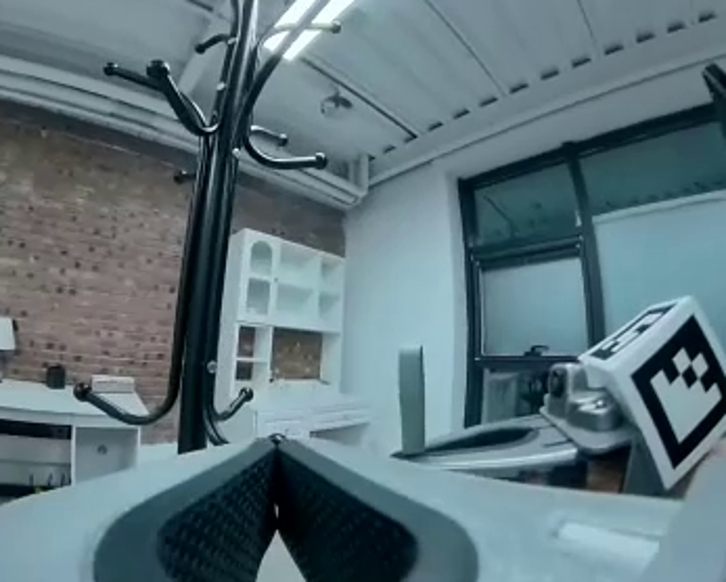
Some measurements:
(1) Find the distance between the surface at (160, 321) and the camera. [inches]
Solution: 71.6 in
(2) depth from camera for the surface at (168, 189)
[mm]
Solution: 1925 mm
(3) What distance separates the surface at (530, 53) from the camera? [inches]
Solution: 69.6 in
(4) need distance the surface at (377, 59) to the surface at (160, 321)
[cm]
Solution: 228.3 cm
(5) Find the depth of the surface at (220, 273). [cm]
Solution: 31.5 cm
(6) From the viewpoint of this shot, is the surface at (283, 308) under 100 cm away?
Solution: No
